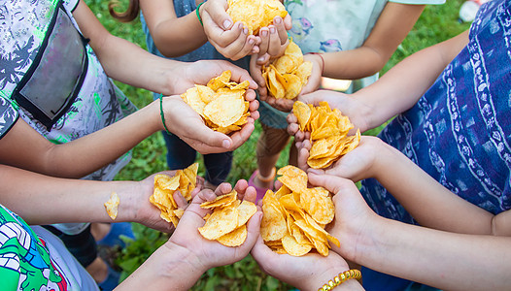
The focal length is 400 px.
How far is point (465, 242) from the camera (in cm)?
38.8
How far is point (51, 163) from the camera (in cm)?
45.3
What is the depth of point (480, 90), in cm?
42.1
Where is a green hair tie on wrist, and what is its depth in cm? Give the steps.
Pixel: (162, 113)
Edges: (159, 94), (168, 134)
Apparent size = sqrt((168 - 159)^2 + (134 - 94)^2) = 41 px
Physical size: about 4.8 cm
Depth = focal length * physical size / apparent size = 400 * 4.8 / 41 = 46.8 cm
